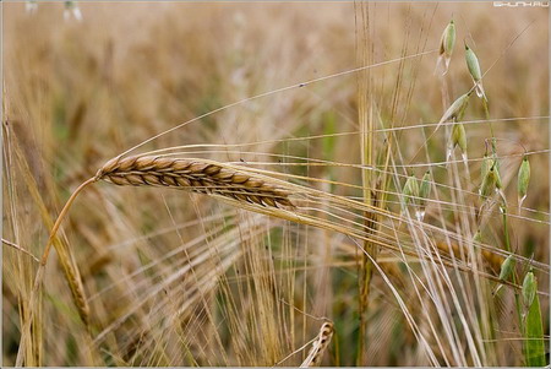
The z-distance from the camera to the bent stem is 0.49 m.
